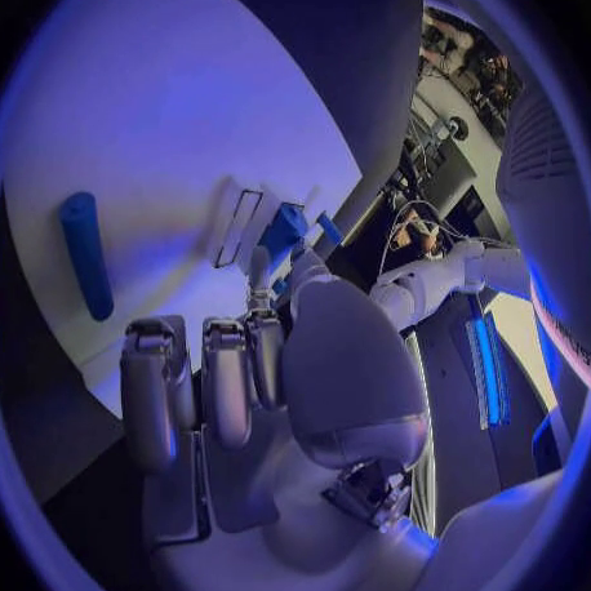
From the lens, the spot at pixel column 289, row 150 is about 11.3 cm away.
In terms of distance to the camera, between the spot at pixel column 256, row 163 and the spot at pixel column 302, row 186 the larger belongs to the spot at pixel column 302, row 186.
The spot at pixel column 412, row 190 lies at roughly 59.8 cm from the camera.
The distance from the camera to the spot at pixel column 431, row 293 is 34.0 cm.
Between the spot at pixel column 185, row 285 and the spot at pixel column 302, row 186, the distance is 13.2 cm.
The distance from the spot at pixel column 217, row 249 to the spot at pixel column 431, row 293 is 44.1 cm.
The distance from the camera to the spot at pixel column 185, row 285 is 12.1 cm.
